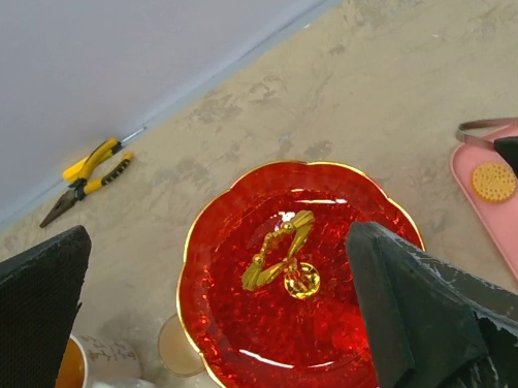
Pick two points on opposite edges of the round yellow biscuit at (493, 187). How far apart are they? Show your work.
Actual size ~ 4.5 cm
Edges: (493, 163), (493, 201)
Apparent size = 201 - 163 = 38 px
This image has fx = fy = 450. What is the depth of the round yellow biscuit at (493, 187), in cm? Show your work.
Distance = focal length * actual size / apparent size = 450 * 4.5 / 38 = 53.3 cm
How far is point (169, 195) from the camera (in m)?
0.608
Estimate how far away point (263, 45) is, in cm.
68.5
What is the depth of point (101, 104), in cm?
62.7
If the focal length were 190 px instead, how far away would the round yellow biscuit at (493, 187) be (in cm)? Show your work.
Distance = focal length * actual size / apparent size = 190 * 4.5 / 38 = 22.5 cm
